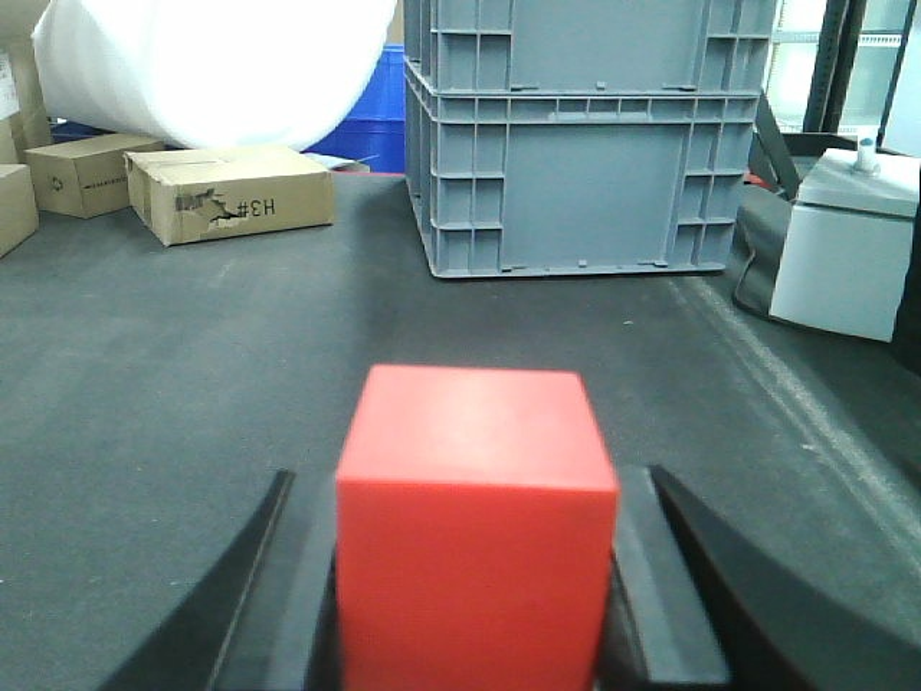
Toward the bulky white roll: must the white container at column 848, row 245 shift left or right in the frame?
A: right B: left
B: left
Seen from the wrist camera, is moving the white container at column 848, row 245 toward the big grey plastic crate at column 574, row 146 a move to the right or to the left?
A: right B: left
B: left
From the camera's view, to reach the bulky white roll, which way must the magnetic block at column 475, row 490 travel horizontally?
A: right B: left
B: left
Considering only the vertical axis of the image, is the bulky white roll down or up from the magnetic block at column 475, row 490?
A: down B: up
B: up
